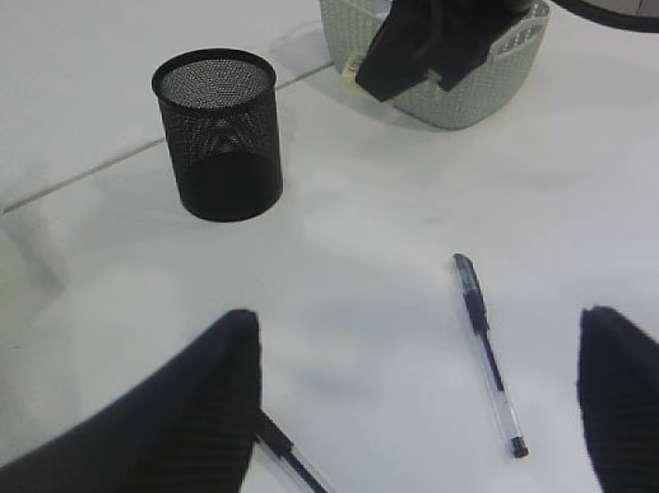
With respect to the gripper tips, the lateral displacement of the pen at 472,291 is 4 centimetres right.
